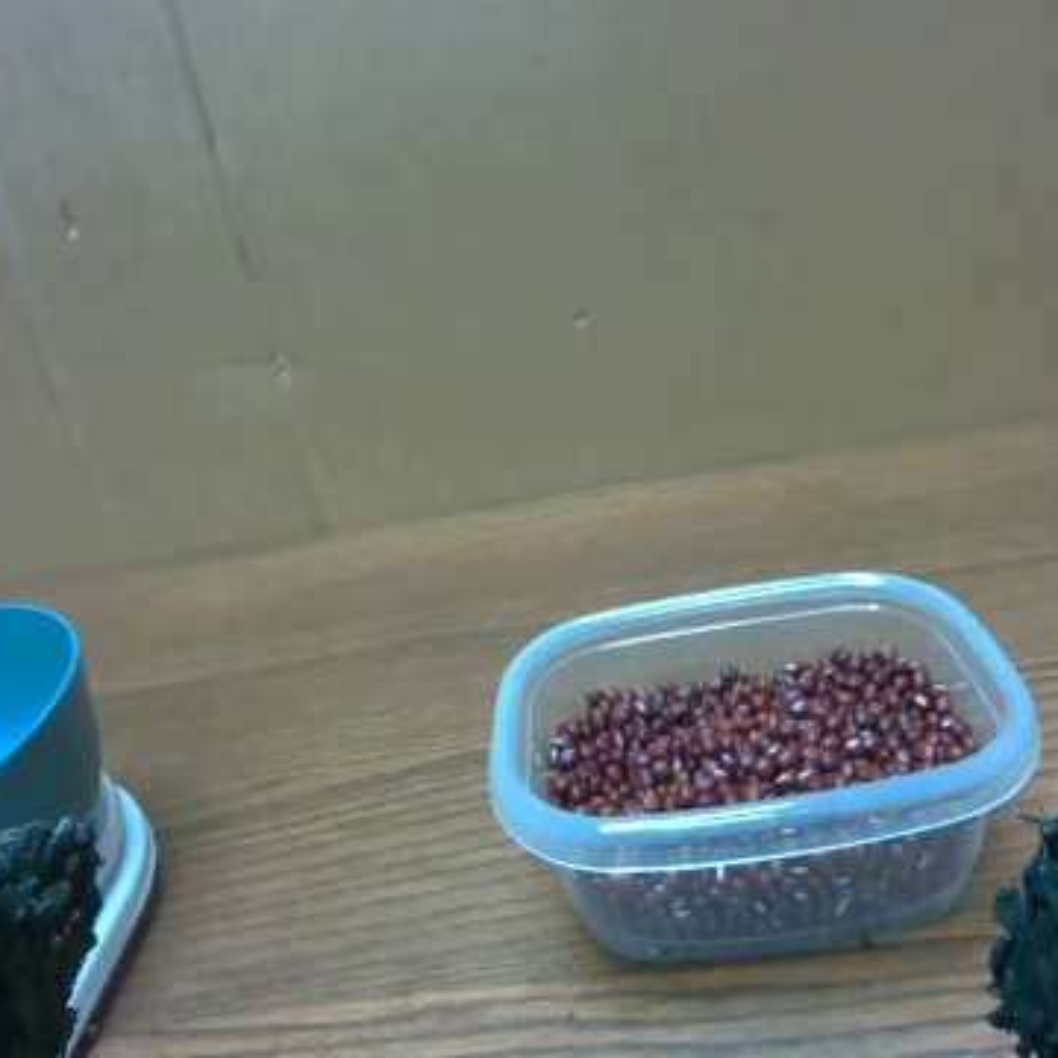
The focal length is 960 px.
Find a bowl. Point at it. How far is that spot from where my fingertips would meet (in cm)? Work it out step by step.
Where the fingertips would meet: at (562, 875), depth ≈ 9.5 cm
Bowl: at (803, 871), depth ≈ 26.3 cm
Ahead = object depth - fingertip depth = 26.3 - 9.5 = 16.8 cm
Right of the fingertips ≈ 6.6 cm
Down from the fingertips ≈ 6.1 cm
Total distance = √(ahead² + right² + down²) = √(16.8² + 6.6² + 6.1²) = 19.1 cm
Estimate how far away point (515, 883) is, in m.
0.34
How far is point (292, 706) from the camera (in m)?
0.47
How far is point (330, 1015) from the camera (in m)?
0.30
